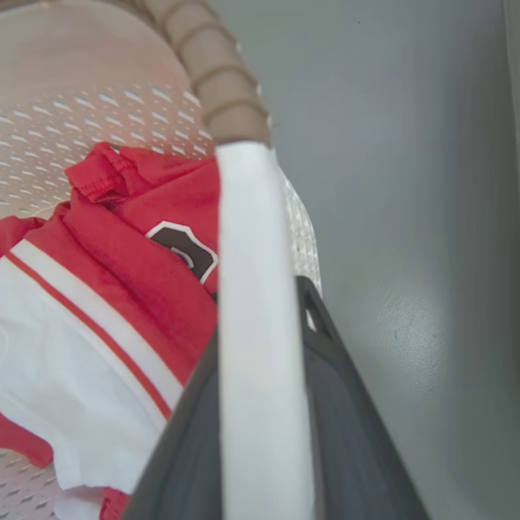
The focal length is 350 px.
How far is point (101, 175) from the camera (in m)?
0.19
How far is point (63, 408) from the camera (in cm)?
17.0
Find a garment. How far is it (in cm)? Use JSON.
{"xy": [92, 302], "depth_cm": 16.6}
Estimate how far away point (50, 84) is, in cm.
17.4
